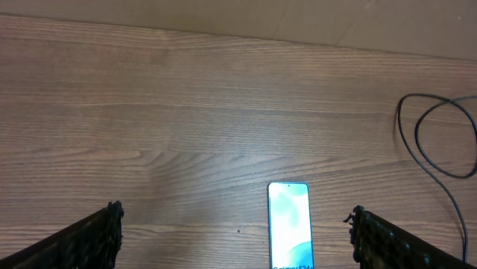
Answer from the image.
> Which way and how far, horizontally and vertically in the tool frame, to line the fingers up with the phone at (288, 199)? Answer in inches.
Right: 4 inches / down: 9 inches
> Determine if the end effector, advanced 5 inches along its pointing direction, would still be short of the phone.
Yep
